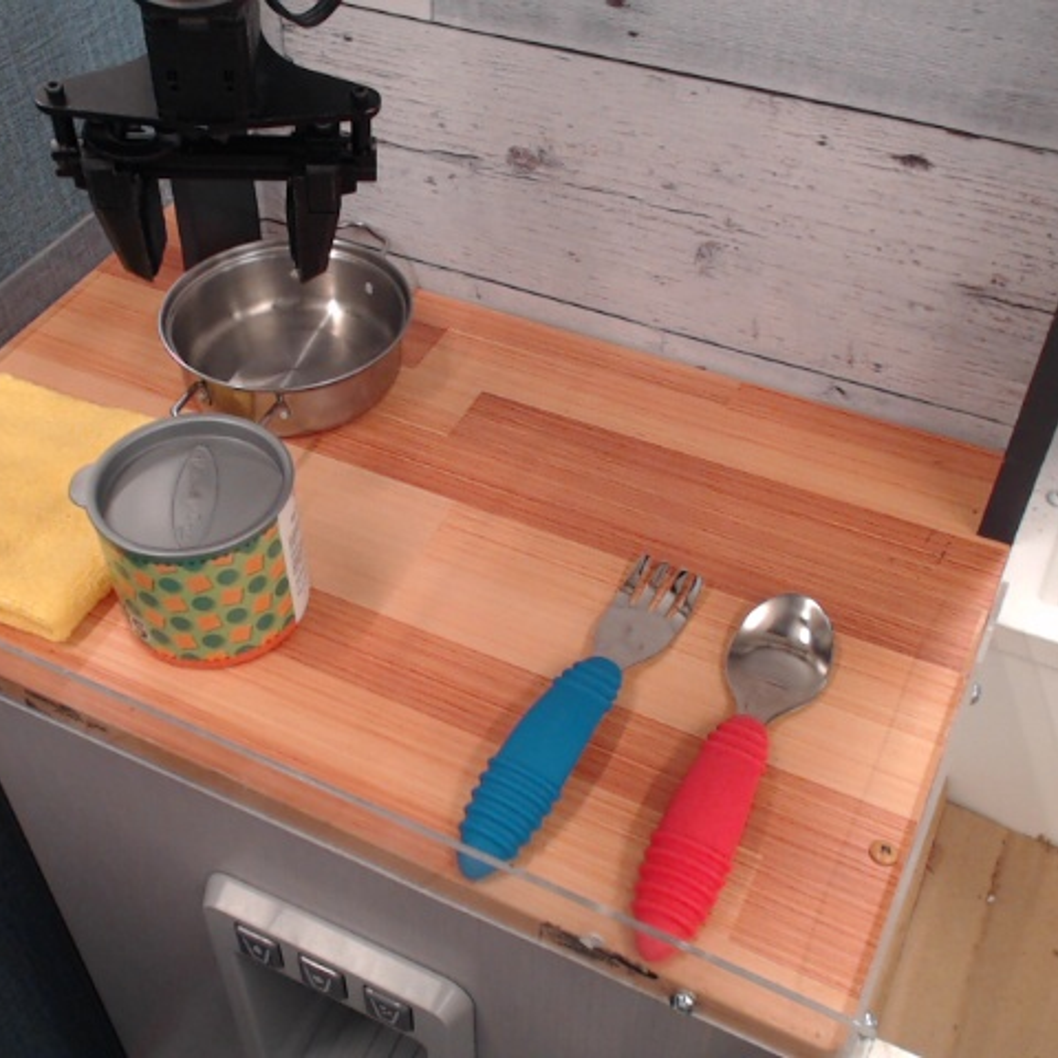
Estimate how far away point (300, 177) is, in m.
0.42
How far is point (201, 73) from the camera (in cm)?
39.0
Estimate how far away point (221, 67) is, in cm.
38.9
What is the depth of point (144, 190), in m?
0.44
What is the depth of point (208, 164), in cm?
42.6
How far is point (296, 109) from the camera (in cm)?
41.0
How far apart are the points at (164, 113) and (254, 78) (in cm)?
3.0
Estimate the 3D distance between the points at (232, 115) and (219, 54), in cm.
2.2
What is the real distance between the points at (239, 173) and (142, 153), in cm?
3.1
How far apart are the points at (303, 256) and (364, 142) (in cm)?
4.6
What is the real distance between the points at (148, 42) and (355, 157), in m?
0.07
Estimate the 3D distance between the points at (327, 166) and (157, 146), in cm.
5.5
